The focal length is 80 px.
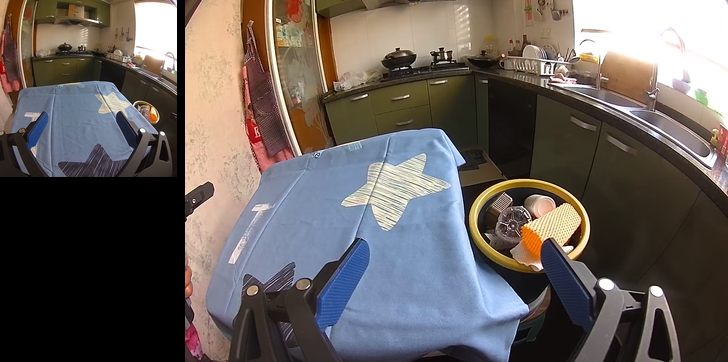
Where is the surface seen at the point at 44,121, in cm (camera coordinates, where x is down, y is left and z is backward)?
(4.4, 5.8, -9.5)

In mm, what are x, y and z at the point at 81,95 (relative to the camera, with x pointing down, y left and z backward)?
(38, 37, -468)

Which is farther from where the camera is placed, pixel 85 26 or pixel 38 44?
pixel 85 26

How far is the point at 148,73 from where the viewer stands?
3.185ft

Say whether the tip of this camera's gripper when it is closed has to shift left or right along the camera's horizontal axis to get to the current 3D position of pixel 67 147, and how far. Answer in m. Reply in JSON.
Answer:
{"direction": "left", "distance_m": 0.049}

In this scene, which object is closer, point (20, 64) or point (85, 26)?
point (20, 64)

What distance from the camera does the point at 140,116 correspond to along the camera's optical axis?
34.6cm

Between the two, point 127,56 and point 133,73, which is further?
point 127,56

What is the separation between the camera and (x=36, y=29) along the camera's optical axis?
129.7 cm

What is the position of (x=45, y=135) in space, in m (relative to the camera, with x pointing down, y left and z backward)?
(0.159, 0.144, -0.224)

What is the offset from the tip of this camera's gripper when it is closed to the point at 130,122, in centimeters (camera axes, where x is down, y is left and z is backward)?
(0.1, -6.0, 4.8)

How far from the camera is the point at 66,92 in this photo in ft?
1.525

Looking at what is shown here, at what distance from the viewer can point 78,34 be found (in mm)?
1787

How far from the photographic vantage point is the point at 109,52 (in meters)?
1.739

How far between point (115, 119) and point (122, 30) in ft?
6.281

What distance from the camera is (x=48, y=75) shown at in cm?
146.4

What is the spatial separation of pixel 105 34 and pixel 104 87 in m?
1.985

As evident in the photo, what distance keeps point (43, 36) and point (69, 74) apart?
44.54 inches

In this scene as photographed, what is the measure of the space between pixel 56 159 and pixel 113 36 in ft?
7.402

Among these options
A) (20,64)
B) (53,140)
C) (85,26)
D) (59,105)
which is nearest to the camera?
(53,140)

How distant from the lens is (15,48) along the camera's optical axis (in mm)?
590

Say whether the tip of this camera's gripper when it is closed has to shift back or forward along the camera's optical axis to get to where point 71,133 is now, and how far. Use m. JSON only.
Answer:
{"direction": "forward", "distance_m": 0.124}

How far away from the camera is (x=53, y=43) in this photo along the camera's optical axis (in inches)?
64.78

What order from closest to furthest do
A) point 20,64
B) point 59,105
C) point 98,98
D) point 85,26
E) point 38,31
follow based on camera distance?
1. point 59,105
2. point 98,98
3. point 20,64
4. point 38,31
5. point 85,26

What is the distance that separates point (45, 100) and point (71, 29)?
1.990 m

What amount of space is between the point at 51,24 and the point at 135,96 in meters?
2.225

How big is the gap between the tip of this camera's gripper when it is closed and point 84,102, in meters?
0.287
